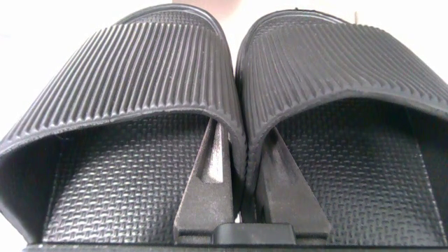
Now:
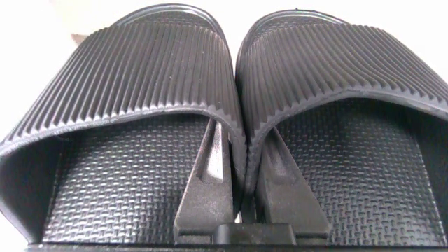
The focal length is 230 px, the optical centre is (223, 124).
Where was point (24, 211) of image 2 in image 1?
on the gripper
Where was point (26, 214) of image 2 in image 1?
on the gripper
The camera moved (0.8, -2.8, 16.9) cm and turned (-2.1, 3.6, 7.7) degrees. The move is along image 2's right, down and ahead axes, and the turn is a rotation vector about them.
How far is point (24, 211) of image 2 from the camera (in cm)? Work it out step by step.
In image 1: it moves with the camera, so can't triangulate
Depth ≈ 8.8 cm
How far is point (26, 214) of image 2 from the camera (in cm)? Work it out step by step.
In image 1: it moves with the camera, so can't triangulate
Depth ≈ 8.9 cm
